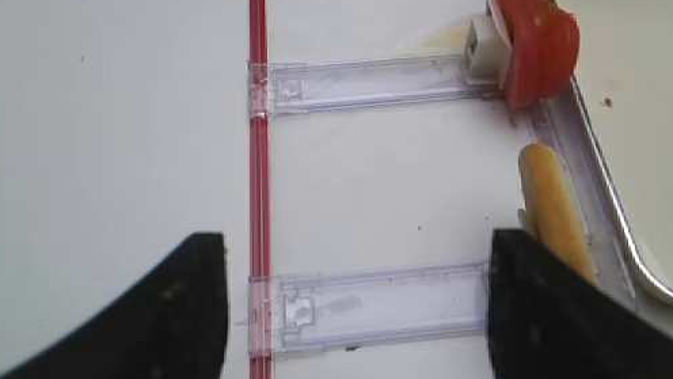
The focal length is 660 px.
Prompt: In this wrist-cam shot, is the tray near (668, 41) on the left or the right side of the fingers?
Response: Right

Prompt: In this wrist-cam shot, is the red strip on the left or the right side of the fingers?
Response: Left

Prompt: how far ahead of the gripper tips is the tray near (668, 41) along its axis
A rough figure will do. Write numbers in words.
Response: Thirty-one centimetres

